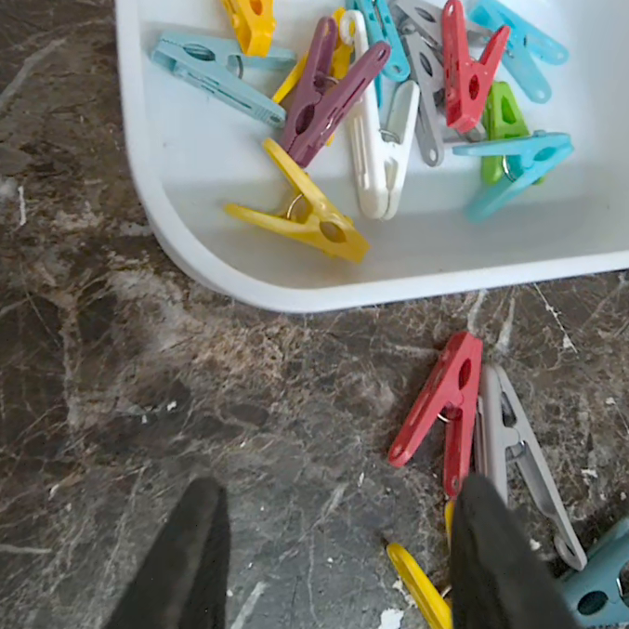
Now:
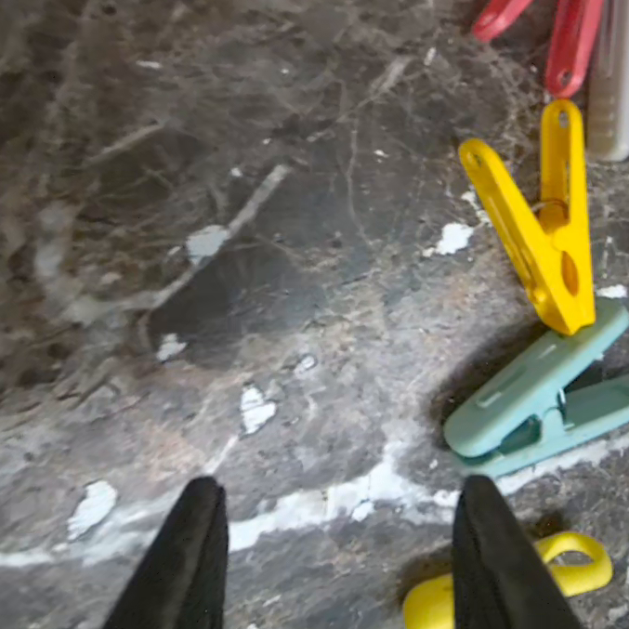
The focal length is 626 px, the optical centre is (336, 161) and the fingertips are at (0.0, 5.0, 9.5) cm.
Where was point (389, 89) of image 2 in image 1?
[334, 509]
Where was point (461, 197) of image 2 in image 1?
[392, 586]
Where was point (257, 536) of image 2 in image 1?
out of view
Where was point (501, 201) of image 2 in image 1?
[419, 590]
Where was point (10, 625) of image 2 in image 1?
out of view
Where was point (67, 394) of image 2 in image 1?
out of view
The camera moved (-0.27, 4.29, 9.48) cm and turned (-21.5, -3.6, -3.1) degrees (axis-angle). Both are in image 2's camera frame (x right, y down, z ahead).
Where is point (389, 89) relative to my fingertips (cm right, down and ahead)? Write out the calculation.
Same point in image 1: (334, 509)
Lens distortion: small, but non-square pixels can throw off triangulation
Estimated depth ≈ 15.3 cm
Right of the camera ≈ 1.3 cm
Down from the camera ≈ -1.6 cm
From the fingertips = (right, down, depth) - fingertips = (1.3, -1.6, 15.3) - (0.0, 5.0, 9.5) = (1.3, -6.6, 5.8) cm
Would the fingertips close on that exact spot? no
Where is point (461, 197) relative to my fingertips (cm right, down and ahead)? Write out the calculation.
Same point in image 1: (392, 586)
Lens distortion: small, but non-square pixels can throw off triangulation
Estimated depth ≈ 16.2 cm
Right of the camera = (x - centre x) · depth / focal length = (461 - 336) · 16.2 / 626 = 3.2 cm
Down from the camera = (y - centre y) · depth / focal length = (197 - 161) · 16.2 / 626 = 0.9 cm
From the fingertips = (right, down, depth) - fingertips = (3.2, 0.9, 16.2) - (0.0, 5.0, 9.5) = (3.2, -4.1, 6.7) cm
Would the fingertips close on that exact spot? no
